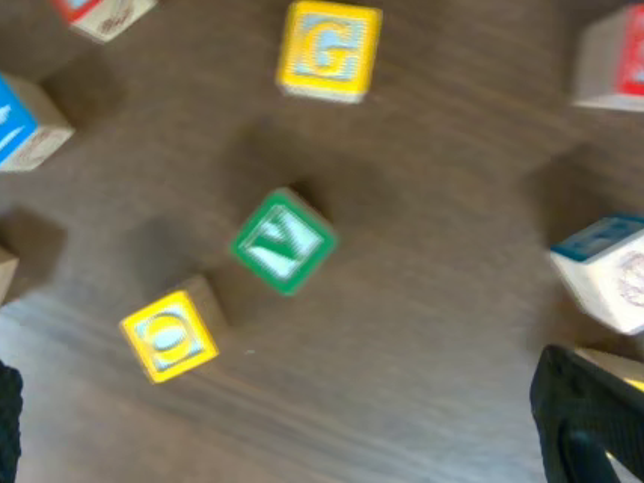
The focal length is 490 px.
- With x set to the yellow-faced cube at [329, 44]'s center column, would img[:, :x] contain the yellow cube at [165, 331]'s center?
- Yes
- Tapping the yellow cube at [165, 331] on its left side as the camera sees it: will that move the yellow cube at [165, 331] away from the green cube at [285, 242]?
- No
